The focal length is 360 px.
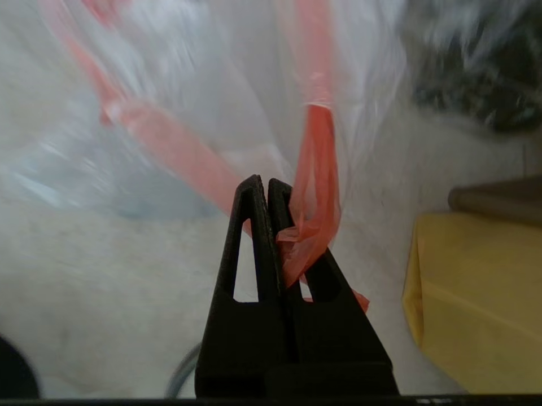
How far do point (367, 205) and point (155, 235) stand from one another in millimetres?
233

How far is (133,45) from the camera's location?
1.117 ft

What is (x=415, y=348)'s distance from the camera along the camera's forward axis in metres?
0.45

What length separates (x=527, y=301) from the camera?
0.28 m

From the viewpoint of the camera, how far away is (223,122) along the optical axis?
34.2cm

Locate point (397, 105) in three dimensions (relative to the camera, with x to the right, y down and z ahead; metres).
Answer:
(0.132, -0.103, 0.396)

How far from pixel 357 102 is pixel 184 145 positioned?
183 mm

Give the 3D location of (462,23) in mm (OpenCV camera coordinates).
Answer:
(156, -147, 312)

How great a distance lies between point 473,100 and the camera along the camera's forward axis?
14.22 inches

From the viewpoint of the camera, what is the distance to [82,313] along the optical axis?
384 millimetres

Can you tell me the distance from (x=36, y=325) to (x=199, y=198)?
233mm

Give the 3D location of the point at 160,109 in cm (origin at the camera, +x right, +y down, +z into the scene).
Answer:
(-10.5, -8.8, 33.5)

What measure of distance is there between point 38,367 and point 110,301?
0.12m

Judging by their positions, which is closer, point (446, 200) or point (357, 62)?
point (357, 62)

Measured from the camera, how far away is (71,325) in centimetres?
38.4

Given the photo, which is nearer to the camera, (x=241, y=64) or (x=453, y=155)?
(x=241, y=64)

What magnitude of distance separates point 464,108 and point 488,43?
66 millimetres

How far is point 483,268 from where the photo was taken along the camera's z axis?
12.16 inches

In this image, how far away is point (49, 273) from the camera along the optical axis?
372mm
